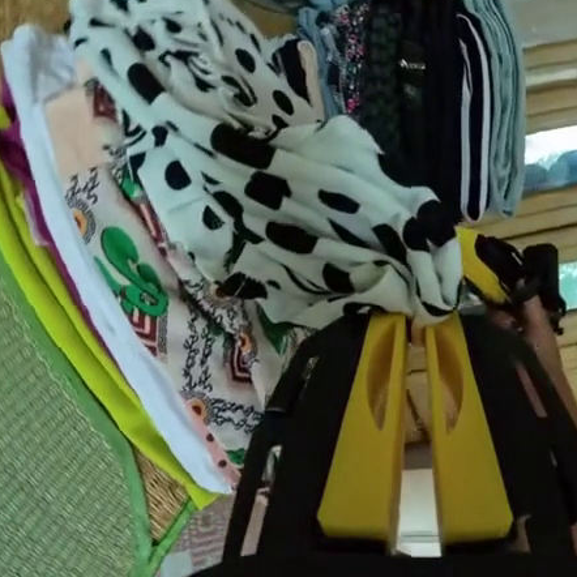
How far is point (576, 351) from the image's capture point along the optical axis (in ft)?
2.457

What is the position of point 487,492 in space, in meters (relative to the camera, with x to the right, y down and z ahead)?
(0.036, 0.040, 0.056)

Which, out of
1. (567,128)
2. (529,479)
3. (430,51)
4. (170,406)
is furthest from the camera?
(567,128)

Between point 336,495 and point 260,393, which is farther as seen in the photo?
point 260,393

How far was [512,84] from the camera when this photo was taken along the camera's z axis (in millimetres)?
400

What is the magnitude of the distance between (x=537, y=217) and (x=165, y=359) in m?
0.836

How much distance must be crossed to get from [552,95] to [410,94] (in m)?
0.466

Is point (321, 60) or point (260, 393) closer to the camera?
point (260, 393)

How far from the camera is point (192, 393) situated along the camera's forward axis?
8.59 inches

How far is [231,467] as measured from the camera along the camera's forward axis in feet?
0.756

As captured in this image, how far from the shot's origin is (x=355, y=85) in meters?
0.447

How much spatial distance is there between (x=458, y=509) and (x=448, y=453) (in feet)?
0.043

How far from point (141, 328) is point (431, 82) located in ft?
1.461

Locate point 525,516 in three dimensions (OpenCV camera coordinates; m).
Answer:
(0.040, 0.043, 0.049)

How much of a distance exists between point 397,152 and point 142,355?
401 mm

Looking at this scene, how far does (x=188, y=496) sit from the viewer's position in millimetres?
246

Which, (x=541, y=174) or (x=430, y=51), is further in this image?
(x=541, y=174)

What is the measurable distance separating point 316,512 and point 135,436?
0.205 metres

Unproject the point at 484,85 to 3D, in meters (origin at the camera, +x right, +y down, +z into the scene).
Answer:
(0.245, -0.288, 0.411)

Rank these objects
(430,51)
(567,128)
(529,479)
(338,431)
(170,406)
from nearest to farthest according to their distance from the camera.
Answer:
(529,479) < (338,431) < (170,406) < (430,51) < (567,128)

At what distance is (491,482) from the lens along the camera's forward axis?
0.057m

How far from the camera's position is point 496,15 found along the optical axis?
14.72 inches

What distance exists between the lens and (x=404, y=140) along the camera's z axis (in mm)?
449
